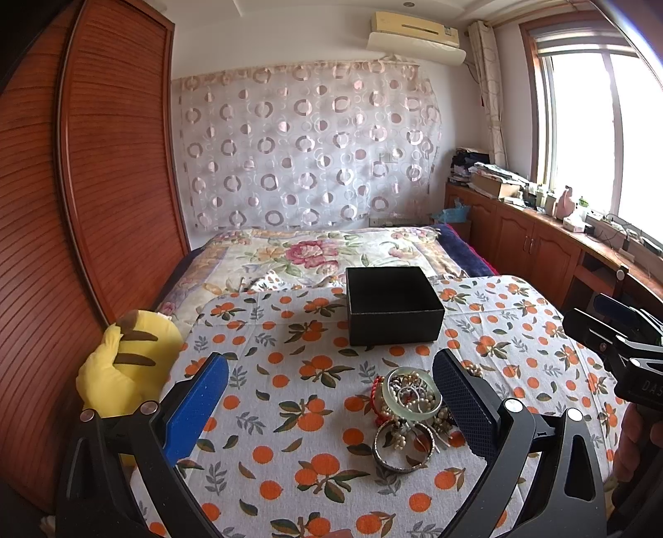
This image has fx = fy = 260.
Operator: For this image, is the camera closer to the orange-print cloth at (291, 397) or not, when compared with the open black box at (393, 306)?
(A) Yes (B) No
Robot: (A) Yes
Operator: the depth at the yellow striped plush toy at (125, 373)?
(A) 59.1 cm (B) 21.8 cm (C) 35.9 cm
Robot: (C) 35.9 cm
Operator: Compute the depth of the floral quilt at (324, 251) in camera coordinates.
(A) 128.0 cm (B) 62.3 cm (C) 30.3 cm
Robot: (A) 128.0 cm
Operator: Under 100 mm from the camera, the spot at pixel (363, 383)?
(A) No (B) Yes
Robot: (A) No
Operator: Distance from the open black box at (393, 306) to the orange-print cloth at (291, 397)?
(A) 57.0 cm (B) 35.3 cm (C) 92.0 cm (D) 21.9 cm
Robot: (D) 21.9 cm
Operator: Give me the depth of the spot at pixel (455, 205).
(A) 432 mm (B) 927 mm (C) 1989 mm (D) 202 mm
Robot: (C) 1989 mm
